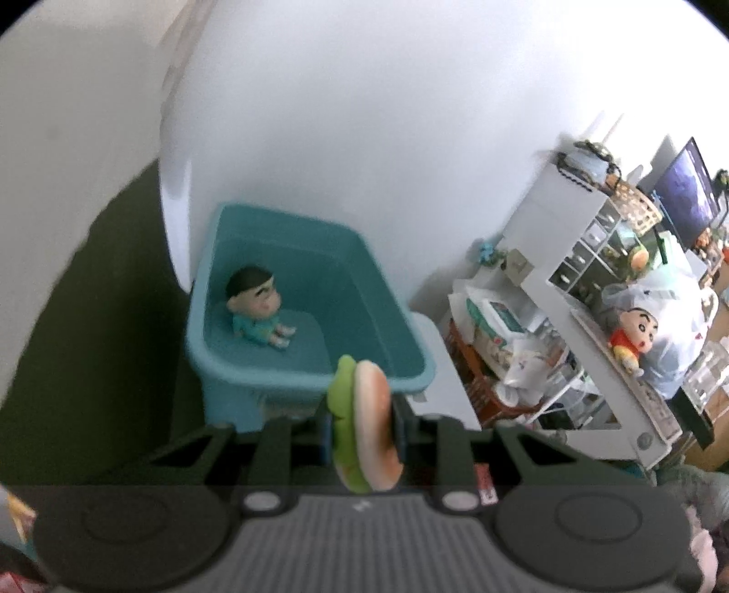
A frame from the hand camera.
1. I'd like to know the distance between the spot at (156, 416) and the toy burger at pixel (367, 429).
Around 27.6 centimetres.
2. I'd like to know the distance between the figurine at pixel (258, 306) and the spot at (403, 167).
Around 30.2 centimetres.
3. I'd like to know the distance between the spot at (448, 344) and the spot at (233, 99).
Around 51.6 centimetres.
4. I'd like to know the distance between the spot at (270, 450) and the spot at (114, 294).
Around 24.2 centimetres.
